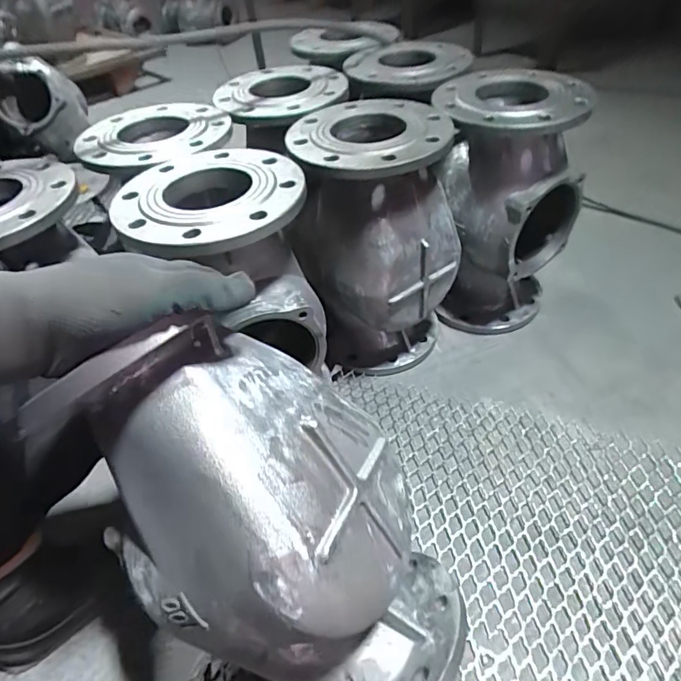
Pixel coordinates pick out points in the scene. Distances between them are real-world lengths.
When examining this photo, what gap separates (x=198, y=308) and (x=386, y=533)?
22.8 centimetres

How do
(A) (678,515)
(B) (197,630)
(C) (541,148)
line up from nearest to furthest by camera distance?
(B) (197,630) < (A) (678,515) < (C) (541,148)

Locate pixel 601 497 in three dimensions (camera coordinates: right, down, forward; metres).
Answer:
(0.336, 0.202, 0.627)

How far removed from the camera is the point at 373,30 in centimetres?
91.4

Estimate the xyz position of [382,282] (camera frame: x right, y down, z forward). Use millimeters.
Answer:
(56, -79, 657)

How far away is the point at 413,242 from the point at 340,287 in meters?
0.12

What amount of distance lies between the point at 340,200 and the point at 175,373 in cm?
47.9

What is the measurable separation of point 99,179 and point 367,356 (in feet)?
1.93

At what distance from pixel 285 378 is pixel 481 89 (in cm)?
55.1

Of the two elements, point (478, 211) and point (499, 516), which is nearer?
point (499, 516)

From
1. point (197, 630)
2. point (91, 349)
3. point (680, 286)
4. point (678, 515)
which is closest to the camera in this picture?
point (91, 349)

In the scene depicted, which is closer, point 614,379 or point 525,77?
point 525,77

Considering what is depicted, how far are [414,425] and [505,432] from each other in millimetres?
130

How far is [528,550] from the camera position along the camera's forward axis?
596 mm

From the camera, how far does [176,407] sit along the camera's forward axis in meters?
0.34

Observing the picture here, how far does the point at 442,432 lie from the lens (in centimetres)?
72.5

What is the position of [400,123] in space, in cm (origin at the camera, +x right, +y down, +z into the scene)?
(7.9, -28.8, 64.8)

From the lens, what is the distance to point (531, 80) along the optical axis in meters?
0.69

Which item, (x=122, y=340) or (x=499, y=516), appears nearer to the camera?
(x=122, y=340)

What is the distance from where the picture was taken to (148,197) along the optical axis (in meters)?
0.55

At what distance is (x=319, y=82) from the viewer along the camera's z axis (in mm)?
775

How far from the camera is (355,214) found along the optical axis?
75.8cm

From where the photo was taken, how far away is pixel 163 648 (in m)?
0.56
